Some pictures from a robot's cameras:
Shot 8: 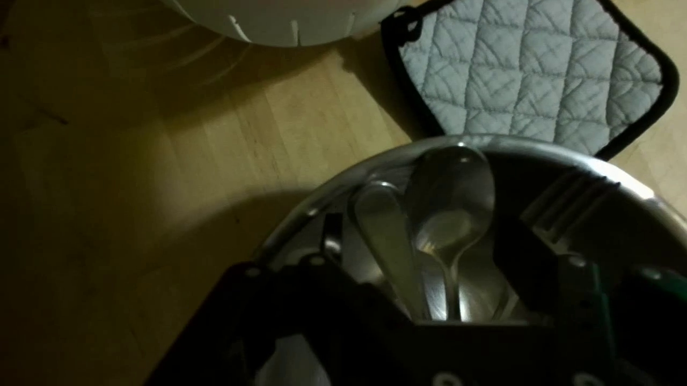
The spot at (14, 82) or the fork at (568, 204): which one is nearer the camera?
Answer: The fork at (568, 204)
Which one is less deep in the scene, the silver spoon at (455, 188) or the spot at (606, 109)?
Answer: The silver spoon at (455, 188)
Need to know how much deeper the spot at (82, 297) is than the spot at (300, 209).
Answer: 94 millimetres
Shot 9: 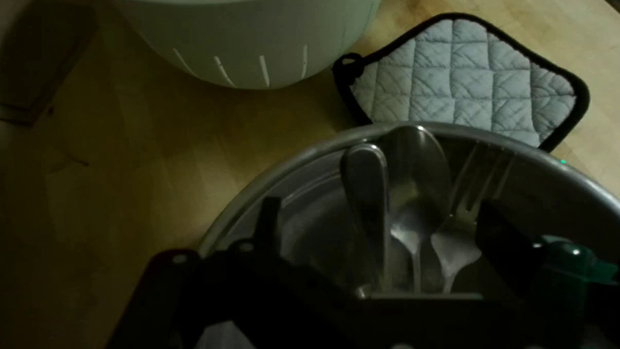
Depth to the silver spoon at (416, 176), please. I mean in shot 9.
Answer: 186 millimetres
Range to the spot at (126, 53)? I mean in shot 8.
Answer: 270 millimetres
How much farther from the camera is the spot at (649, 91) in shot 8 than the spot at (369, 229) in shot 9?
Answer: 69 millimetres
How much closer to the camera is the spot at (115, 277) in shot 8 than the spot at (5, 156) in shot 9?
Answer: 68 millimetres
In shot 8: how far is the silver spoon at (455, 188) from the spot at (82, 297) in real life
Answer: 238 millimetres
